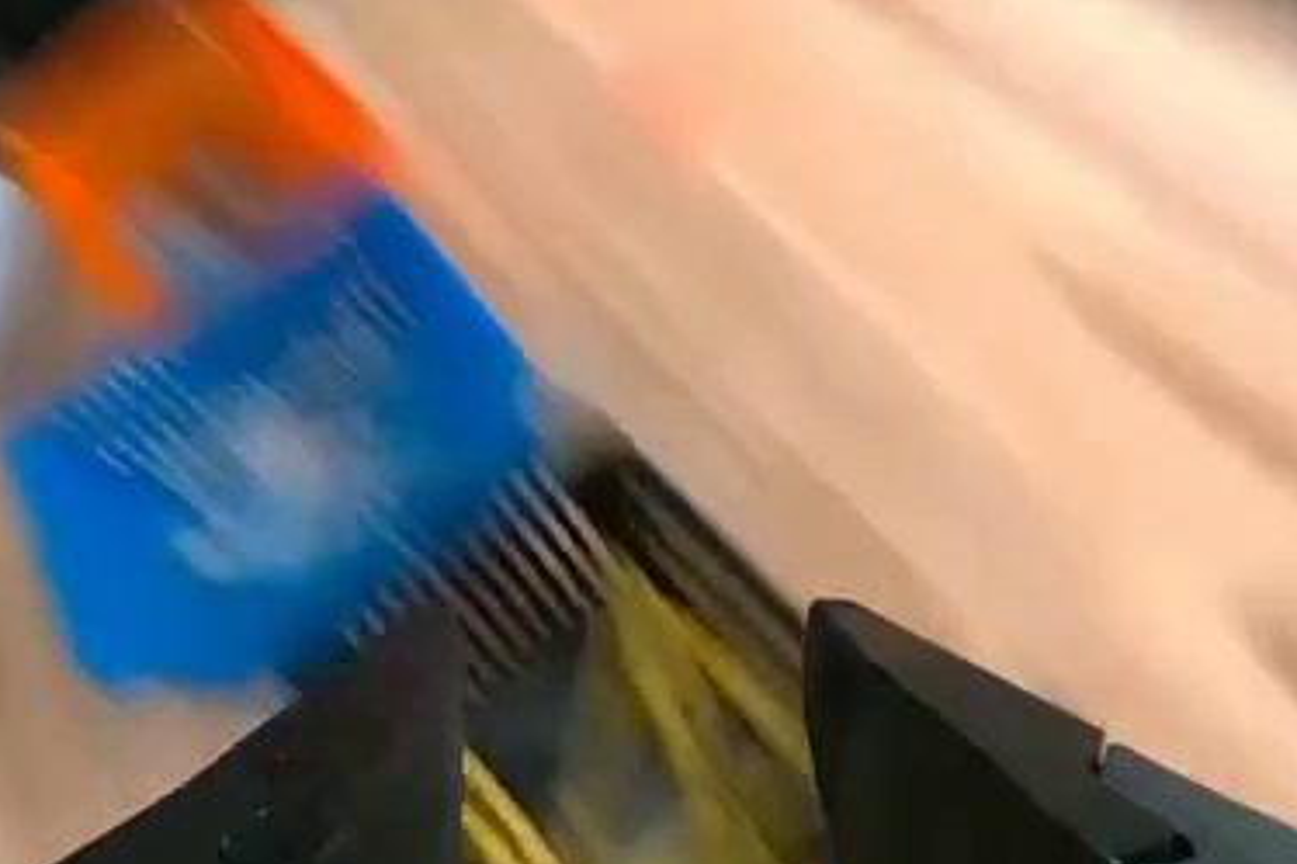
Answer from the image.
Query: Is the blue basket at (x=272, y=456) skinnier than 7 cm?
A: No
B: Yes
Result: A
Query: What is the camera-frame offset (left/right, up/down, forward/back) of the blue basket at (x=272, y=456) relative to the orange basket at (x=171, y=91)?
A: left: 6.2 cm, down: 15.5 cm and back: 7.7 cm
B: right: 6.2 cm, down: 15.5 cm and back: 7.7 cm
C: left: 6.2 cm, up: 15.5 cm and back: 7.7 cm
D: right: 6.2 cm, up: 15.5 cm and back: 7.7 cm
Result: B
